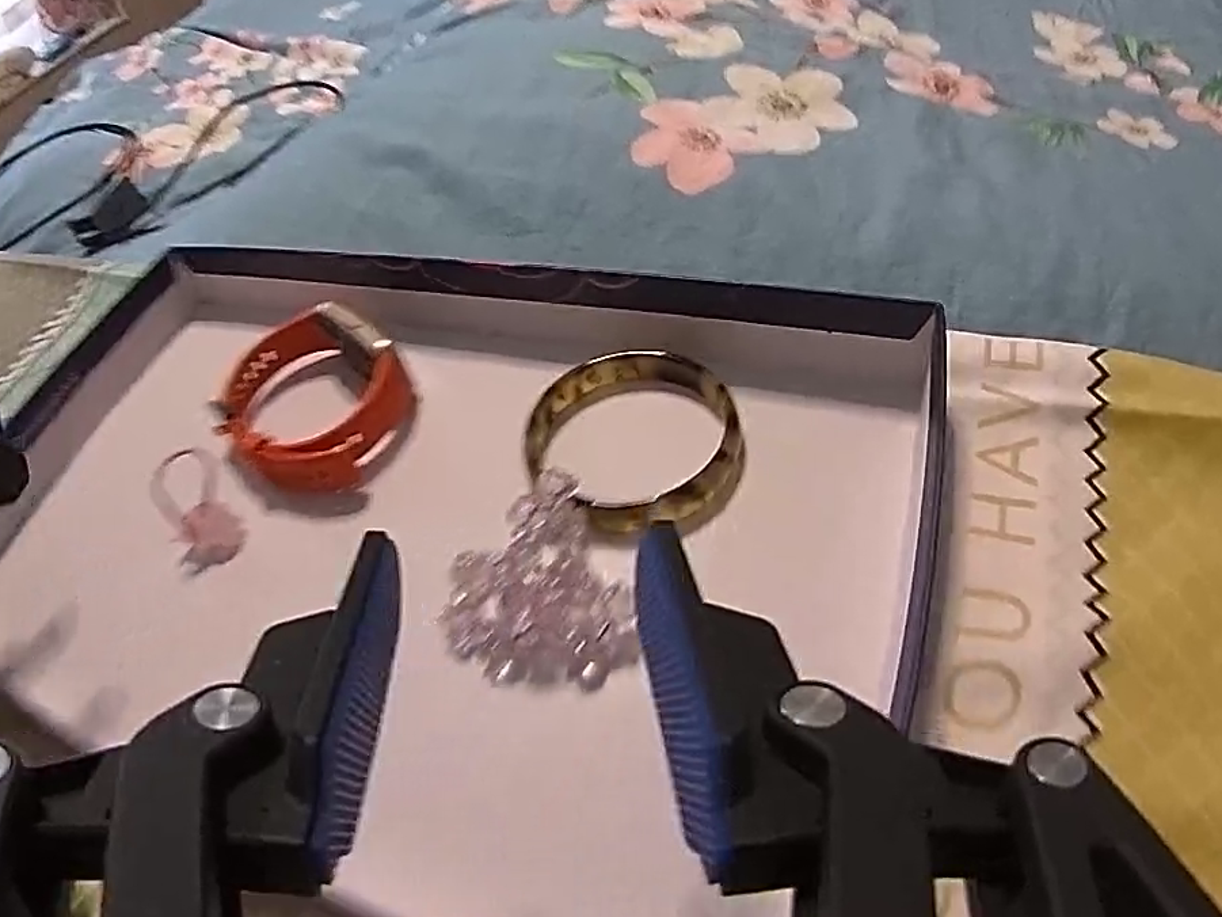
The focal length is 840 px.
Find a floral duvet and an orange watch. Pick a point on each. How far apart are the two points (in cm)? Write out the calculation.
Floral duvet: pixel (903, 19), depth: about 60.7 cm
Orange watch: pixel (331, 460), depth: about 24.1 cm
Gap across the image: about 49.1 cm
Depth gap = 60.7 - 24.1 = 36.6 cm
Straight-line distance = sqrt(gap across the image^2 + depth gap^2) = sqrt(49.1^2 + 36.6^2) = 61.2 cm
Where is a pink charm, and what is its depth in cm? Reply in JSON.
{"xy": [210, 527], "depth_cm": 24.2}
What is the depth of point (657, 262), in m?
0.42
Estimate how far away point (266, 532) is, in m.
0.25
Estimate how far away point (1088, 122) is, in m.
0.44
